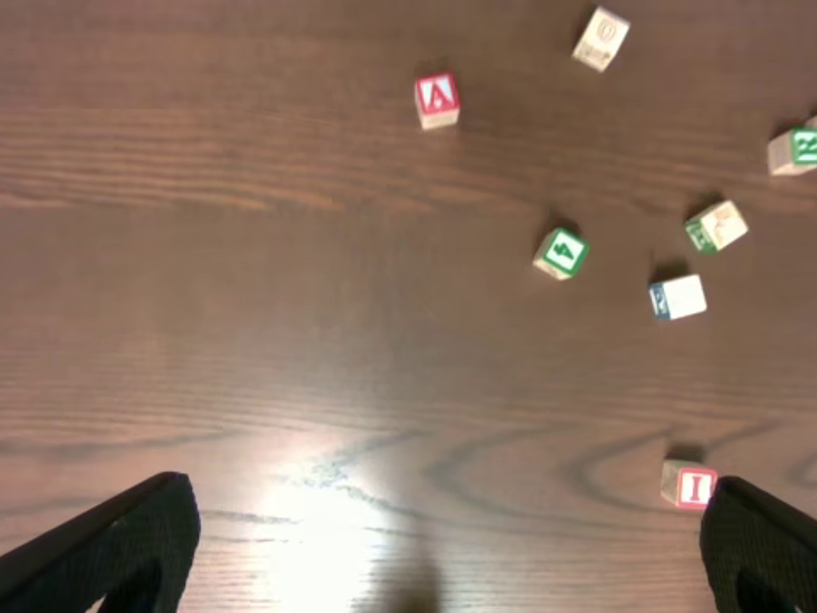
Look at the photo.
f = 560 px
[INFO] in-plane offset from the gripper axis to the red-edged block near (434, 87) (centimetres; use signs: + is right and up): (-0.8, 3.6)
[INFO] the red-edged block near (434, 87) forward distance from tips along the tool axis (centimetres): 39.0
